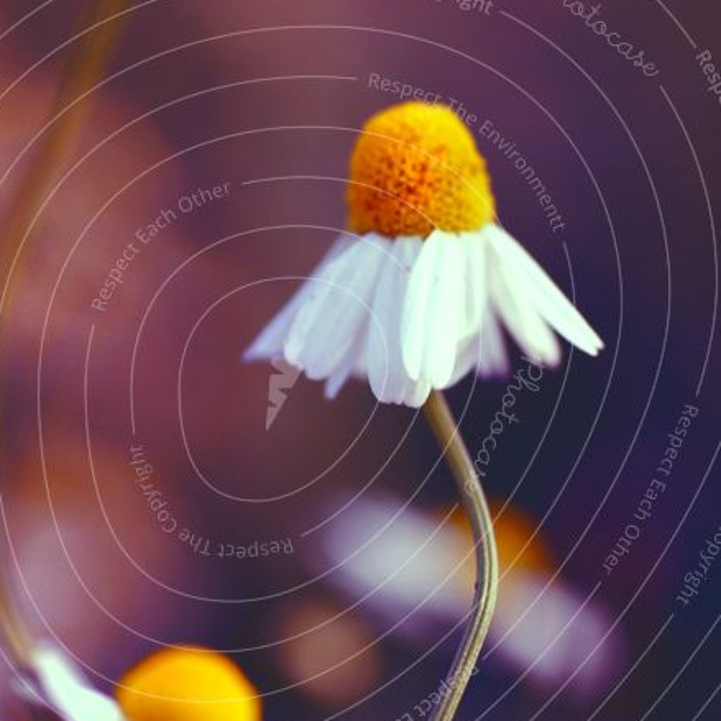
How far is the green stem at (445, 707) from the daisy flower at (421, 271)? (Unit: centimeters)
2.5 cm
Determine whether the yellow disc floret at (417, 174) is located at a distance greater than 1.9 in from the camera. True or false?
true
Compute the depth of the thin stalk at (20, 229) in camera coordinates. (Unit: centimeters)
9.2 cm
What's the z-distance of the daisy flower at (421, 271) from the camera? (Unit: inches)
3.6 in
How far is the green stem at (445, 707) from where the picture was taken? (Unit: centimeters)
9.4 cm
